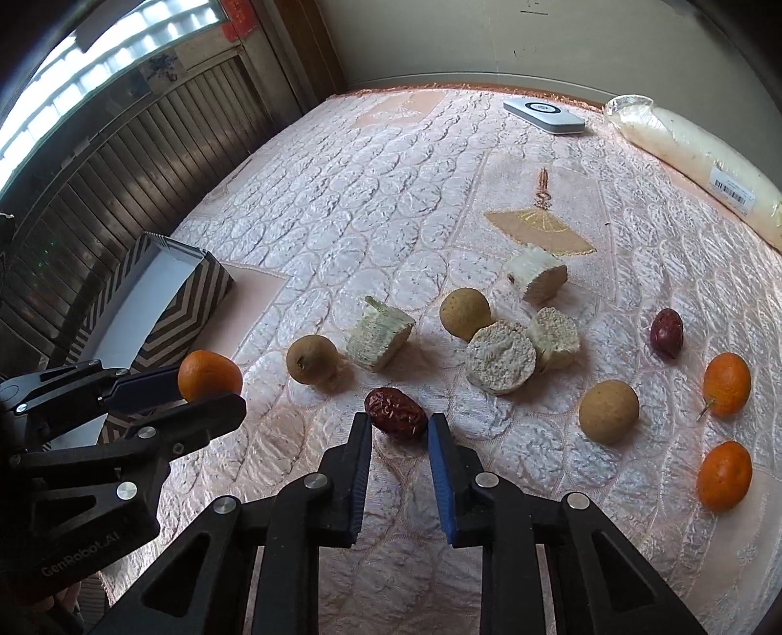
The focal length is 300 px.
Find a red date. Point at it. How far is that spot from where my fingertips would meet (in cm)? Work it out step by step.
Where the fingertips would meet: at (395, 429), depth ≈ 12.9 cm
Red date: at (392, 411), depth ≈ 12.3 cm
Ahead = object depth - fingertip depth = 12.3 - 12.9 = -0.6 cm
Right of the fingertips ≈ -0.2 cm
Down from the fingertips ≈ -1.0 cm
Total distance = sqrt(ahead^2 + right^2 + down^2) = sqrt((-0.6)^2 + (-0.2)^2 + (-1.0)^2) = 1.2 cm
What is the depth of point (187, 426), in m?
0.092
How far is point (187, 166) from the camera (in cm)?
37.2
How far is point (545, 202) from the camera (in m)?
0.178
